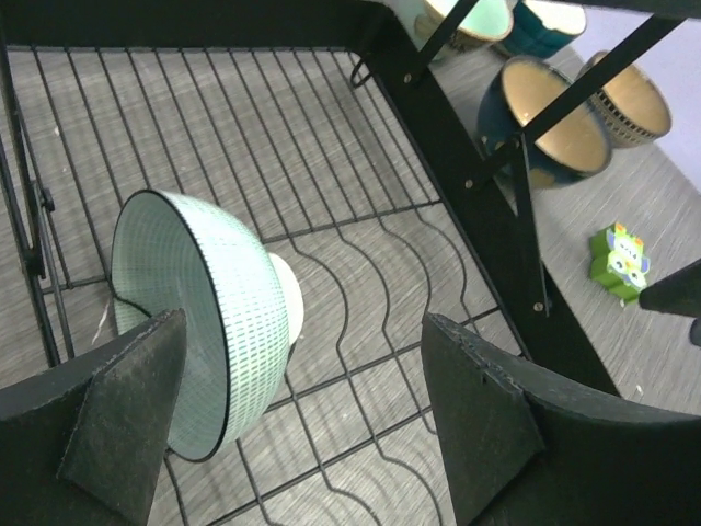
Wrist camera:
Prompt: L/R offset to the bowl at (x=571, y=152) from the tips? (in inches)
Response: 8.4 inches to the right.

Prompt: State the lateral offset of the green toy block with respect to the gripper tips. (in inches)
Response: 11.0 inches to the right.

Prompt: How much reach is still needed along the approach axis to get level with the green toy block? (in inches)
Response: 7.3 inches.

